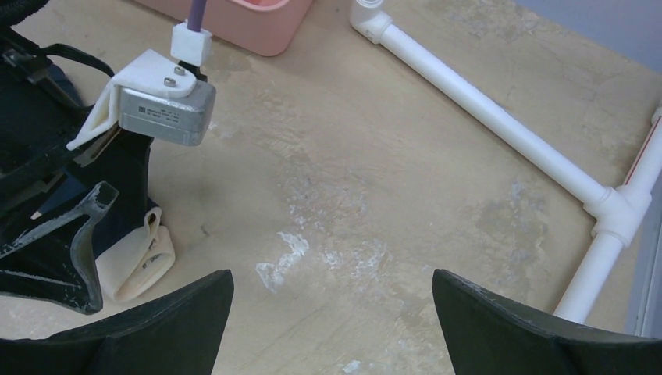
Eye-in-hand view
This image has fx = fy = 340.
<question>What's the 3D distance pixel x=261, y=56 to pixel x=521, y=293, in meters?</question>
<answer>0.382</answer>
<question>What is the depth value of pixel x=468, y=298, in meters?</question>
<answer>0.107</answer>
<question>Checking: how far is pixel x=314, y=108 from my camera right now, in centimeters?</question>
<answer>37.6</answer>
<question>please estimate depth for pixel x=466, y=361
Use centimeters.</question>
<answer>10.8</answer>
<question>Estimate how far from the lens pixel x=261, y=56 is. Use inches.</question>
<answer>15.2</answer>
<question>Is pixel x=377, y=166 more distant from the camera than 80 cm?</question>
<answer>no</answer>
